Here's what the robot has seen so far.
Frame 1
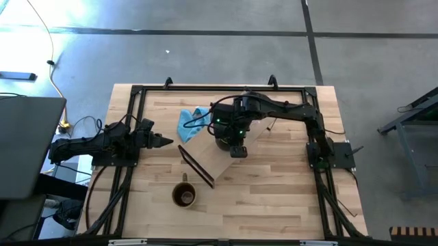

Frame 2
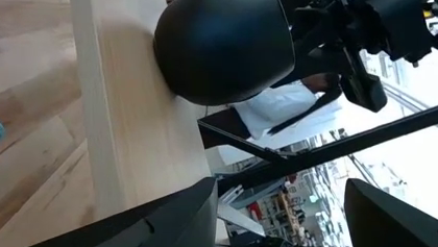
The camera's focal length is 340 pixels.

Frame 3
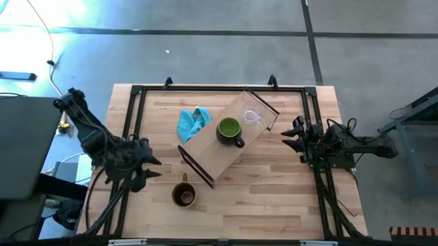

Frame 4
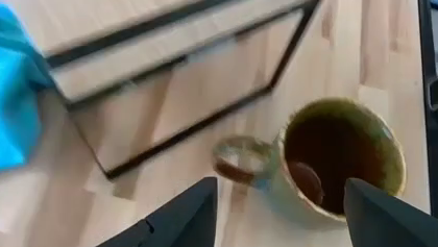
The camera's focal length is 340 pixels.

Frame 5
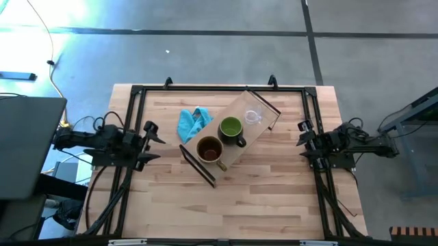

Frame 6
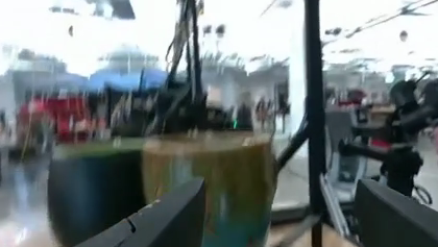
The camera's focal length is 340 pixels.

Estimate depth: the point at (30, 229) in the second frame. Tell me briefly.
About 29.2 cm from the camera.

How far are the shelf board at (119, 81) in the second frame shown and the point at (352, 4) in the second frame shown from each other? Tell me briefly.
About 22.1 cm, straight-line.

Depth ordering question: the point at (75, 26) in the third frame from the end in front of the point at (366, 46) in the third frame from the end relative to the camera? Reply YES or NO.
YES

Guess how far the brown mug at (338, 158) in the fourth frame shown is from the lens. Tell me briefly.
It's about 31.2 cm away.

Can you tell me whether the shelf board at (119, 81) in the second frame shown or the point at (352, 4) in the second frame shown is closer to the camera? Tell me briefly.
That's the shelf board at (119, 81) in the second frame shown.

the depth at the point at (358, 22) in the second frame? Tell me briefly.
30.1 cm.

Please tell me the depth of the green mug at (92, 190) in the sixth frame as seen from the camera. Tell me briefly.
Roughly 29.2 cm.

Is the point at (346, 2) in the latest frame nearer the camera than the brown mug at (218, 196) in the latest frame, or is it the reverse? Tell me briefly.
Closer: the brown mug at (218, 196) in the latest frame

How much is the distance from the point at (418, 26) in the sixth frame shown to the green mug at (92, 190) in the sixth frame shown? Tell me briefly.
Straight line: 506.0 cm.

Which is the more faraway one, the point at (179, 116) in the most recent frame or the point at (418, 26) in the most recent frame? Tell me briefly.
The point at (418, 26) in the most recent frame is the more distant one.

